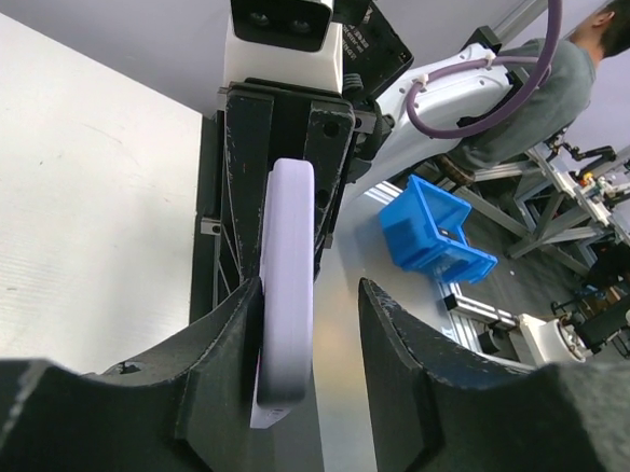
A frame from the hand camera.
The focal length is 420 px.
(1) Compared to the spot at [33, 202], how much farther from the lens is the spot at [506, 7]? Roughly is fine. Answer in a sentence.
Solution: Along the optical axis, the spot at [506, 7] is offset behind the spot at [33, 202] by 299 mm.
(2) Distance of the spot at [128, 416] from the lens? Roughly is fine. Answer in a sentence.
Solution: The estimated depth of the spot at [128, 416] from the camera is 48 mm.
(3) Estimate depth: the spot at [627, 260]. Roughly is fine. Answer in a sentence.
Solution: The spot at [627, 260] appears at a camera distance of 3651 mm.
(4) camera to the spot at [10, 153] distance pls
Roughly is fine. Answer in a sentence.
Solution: Seen from the camera, the spot at [10, 153] lies at a depth of 431 mm.
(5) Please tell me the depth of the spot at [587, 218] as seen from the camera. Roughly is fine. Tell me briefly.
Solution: The depth at the spot at [587, 218] is 3691 mm.
